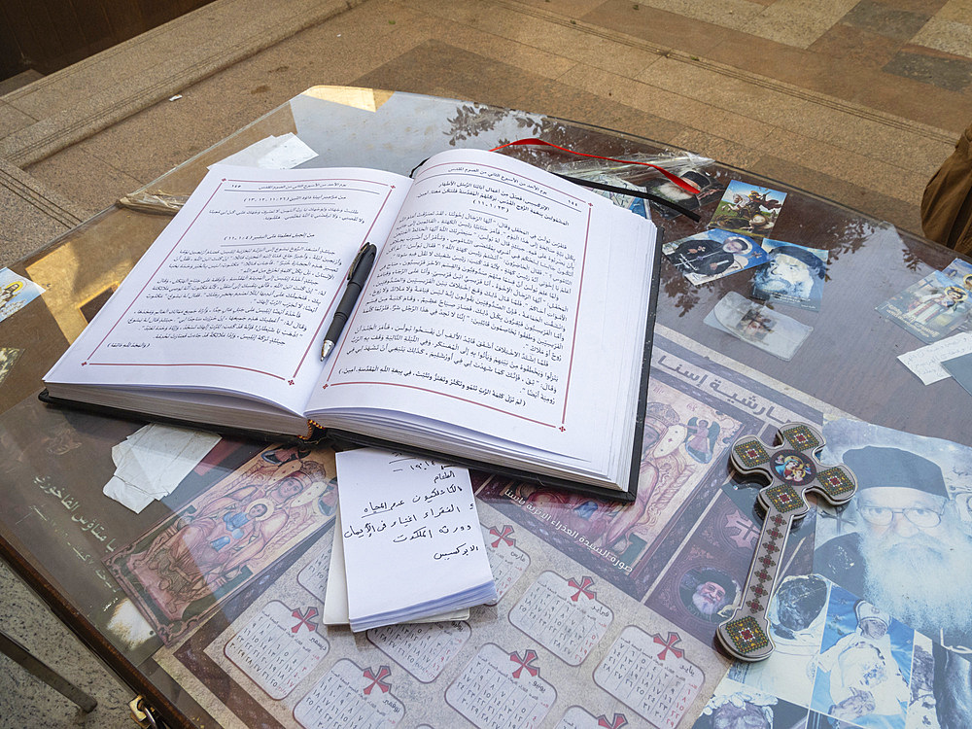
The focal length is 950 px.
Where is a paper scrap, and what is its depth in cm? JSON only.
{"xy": [155, 463], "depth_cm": 74.4}
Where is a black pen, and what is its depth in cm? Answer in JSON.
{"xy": [350, 295], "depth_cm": 77.6}
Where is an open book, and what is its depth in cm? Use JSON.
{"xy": [421, 329], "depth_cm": 72.1}
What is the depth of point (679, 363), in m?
0.79
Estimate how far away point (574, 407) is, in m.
0.71
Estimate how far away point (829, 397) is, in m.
0.77
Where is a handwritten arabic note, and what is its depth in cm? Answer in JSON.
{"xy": [409, 538], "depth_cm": 67.4}
